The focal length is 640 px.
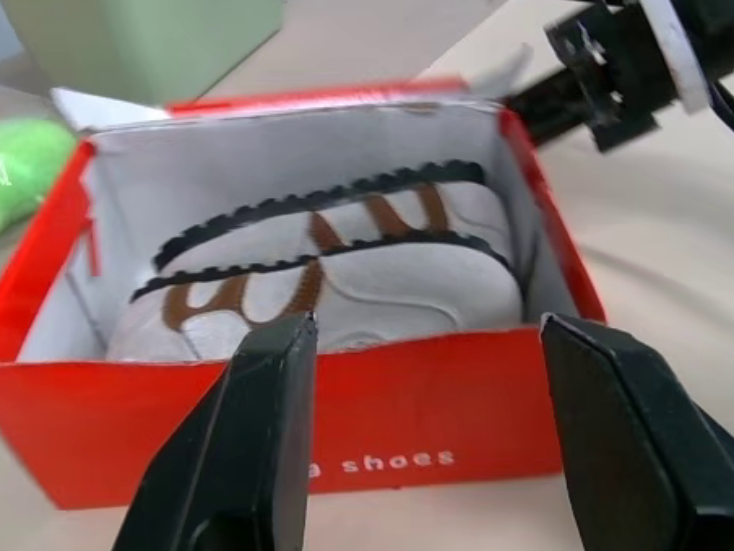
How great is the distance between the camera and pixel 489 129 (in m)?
0.278

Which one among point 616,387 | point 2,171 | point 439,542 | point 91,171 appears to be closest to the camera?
point 616,387

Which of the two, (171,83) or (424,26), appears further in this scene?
(424,26)

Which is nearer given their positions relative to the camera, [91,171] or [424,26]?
[91,171]

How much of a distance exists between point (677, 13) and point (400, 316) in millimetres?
152

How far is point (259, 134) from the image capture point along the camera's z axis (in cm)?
27.4

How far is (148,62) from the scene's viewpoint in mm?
413

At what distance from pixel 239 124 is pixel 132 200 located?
5.7 cm

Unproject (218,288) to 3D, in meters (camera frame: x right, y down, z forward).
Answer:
(-0.054, 0.005, 0.231)

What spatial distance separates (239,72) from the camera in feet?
1.727

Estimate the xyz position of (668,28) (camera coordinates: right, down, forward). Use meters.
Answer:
(0.110, -0.090, 0.231)

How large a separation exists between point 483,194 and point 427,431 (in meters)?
0.108

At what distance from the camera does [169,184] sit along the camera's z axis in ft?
0.908

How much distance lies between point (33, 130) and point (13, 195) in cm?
5.2

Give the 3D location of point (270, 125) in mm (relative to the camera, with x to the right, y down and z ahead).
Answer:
(-41, -63, 274)

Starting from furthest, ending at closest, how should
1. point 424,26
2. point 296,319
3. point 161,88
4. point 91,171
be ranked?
point 424,26
point 161,88
point 91,171
point 296,319

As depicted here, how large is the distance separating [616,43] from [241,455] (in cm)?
23.8

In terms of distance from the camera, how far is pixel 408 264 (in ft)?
0.734

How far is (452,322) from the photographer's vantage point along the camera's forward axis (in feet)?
0.699

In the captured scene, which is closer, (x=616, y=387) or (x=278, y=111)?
(x=616, y=387)

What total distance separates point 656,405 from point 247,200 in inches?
9.37

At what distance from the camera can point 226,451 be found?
0.065m

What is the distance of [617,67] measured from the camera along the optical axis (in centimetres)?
24.9
